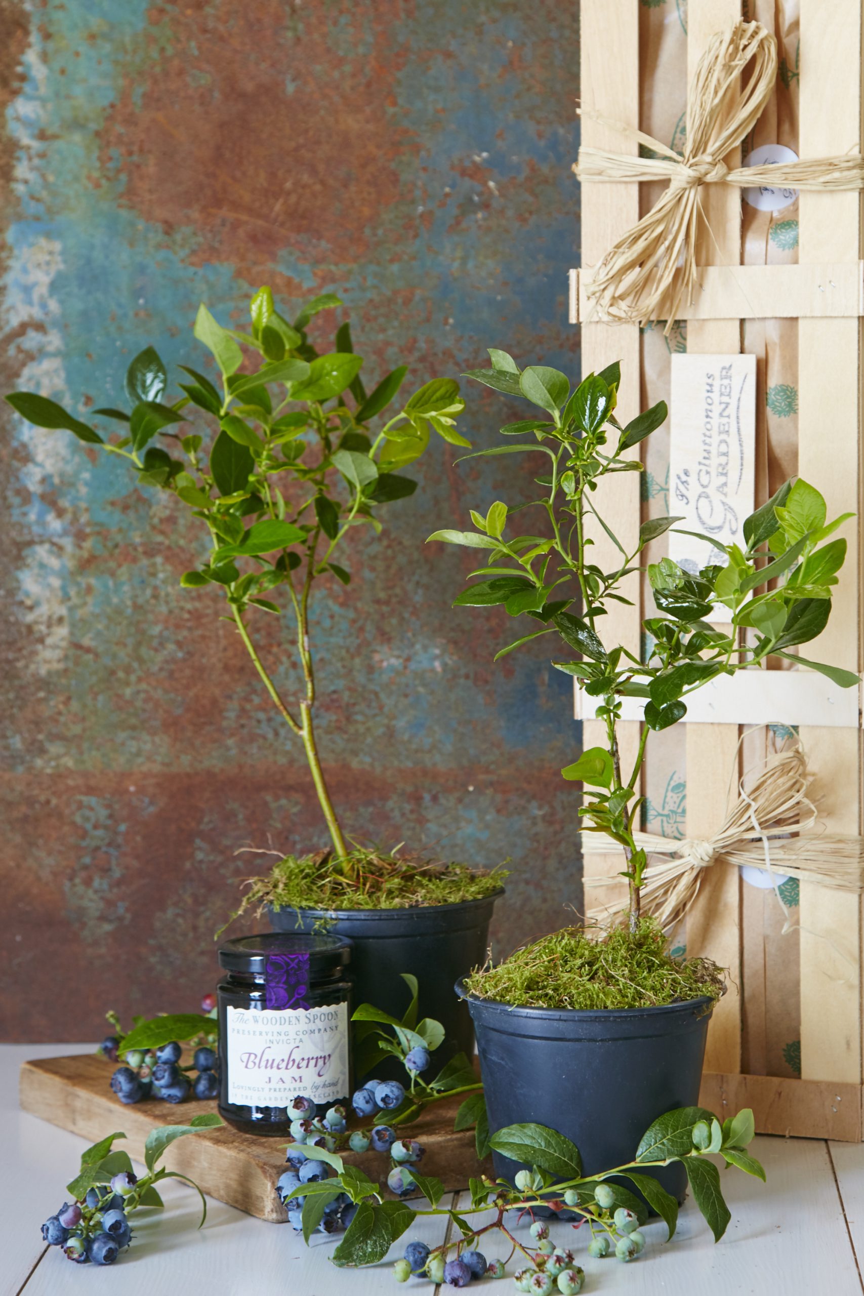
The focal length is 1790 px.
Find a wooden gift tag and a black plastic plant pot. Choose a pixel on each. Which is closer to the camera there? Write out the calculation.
Wooden gift tag: at (710, 455), depth ≈ 96.8 cm
Black plastic plant pot: at (591, 1073), depth ≈ 81.6 cm
Depths: 81.6 < 96.8
Closer: black plastic plant pot
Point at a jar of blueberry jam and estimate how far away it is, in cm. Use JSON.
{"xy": [283, 1028], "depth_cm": 86.5}
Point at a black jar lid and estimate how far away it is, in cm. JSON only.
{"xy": [285, 943], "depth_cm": 89.9}
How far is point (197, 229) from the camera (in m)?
1.153
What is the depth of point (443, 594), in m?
1.145
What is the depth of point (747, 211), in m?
0.965
